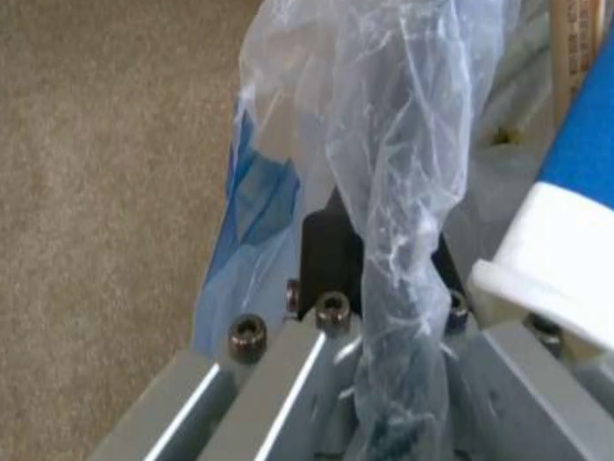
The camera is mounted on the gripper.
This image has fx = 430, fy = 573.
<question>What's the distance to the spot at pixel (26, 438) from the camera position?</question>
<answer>32.8 centimeters</answer>
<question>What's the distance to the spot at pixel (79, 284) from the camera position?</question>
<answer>37.2 centimeters</answer>
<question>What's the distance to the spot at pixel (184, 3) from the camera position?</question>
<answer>50.2 centimeters</answer>
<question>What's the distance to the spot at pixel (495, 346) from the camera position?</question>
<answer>8.1 centimeters</answer>
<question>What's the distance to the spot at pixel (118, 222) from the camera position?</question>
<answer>39.6 centimeters</answer>
